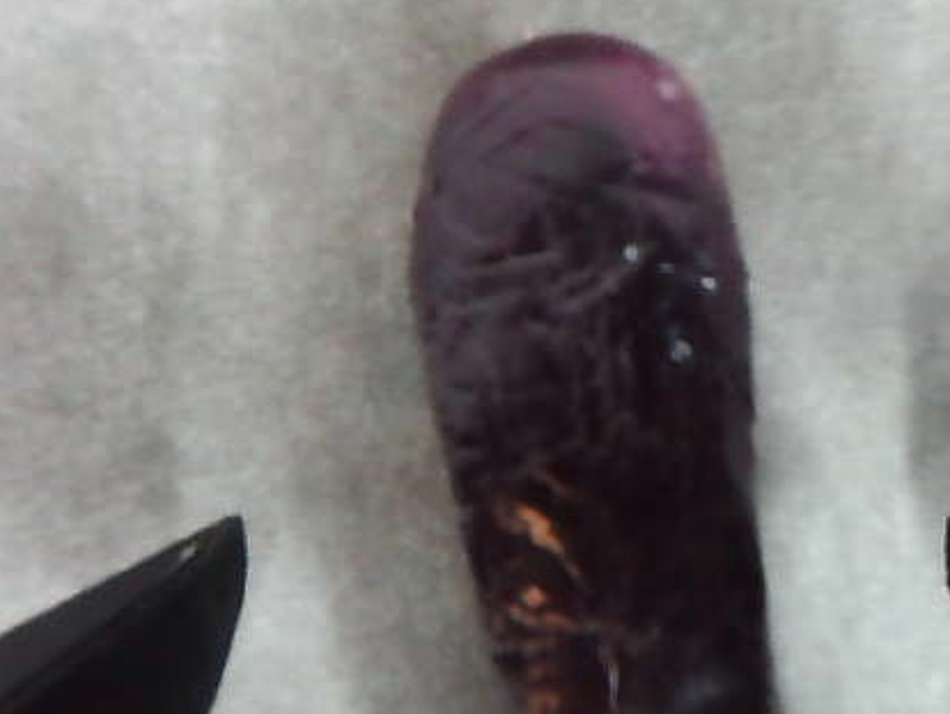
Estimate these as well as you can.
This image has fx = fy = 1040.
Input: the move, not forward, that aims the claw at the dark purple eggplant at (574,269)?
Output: The planar move that aligns the end effector with the dark purple eggplant is 0.1 inches to the left and 1.5 inches up.
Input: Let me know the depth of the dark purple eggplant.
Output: In camera coordinates, the dark purple eggplant has a depth of 4.4 inches.
